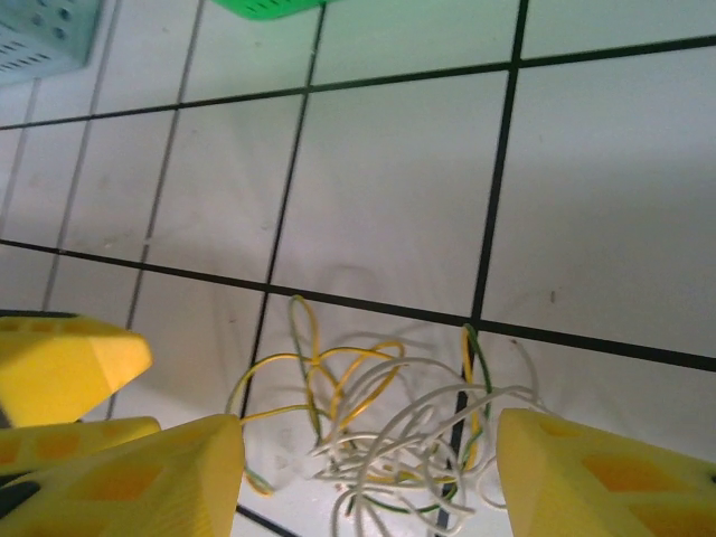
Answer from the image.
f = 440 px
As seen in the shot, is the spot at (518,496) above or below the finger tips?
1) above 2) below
2) below
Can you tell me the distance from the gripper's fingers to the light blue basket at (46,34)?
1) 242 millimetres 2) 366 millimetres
2) 366 millimetres
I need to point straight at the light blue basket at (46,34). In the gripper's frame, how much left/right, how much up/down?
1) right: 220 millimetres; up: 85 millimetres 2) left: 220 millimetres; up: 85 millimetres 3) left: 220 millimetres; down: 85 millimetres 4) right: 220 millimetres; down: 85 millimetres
2) left: 220 millimetres; up: 85 millimetres
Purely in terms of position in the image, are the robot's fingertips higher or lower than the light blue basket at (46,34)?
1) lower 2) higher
1) lower
